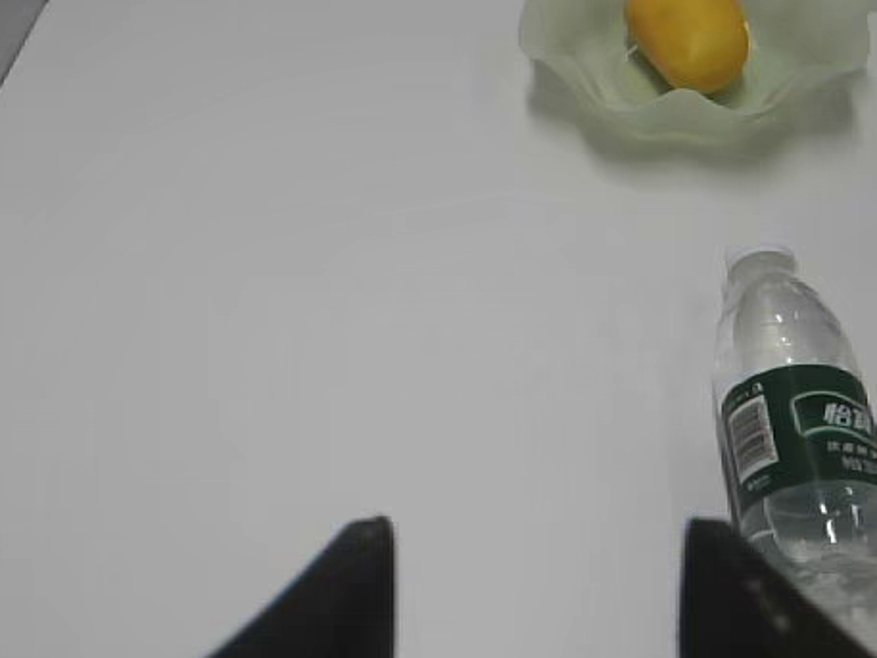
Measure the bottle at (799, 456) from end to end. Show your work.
True size ≈ 16.6 cm
Endpoints: (734, 251), (846, 604)
Size in pixels = √((846 - 734)² + (604 - 251)²) = 370 px
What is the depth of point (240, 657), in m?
0.085
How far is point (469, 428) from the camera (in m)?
0.428
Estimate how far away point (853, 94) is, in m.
0.589
